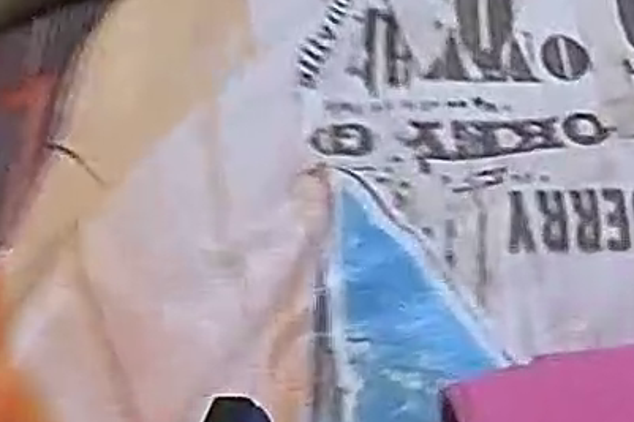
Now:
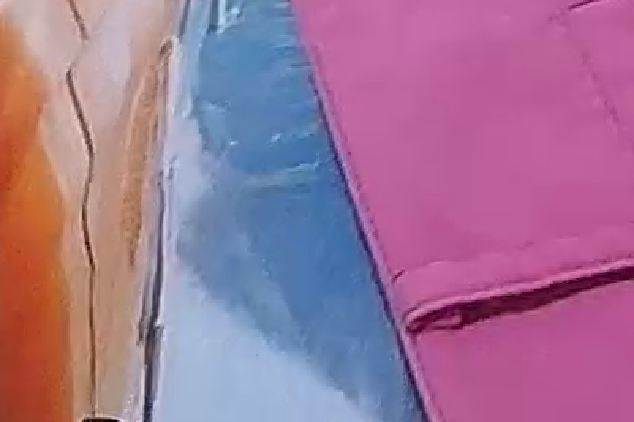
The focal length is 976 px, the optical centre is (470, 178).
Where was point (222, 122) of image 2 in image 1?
out of view
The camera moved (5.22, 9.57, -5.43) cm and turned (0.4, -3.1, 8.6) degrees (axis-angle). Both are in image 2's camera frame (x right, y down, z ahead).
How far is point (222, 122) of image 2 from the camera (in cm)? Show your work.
Same point in image 1: out of view, so can't triangulate
Estimated depth ≈ 18.2 cm
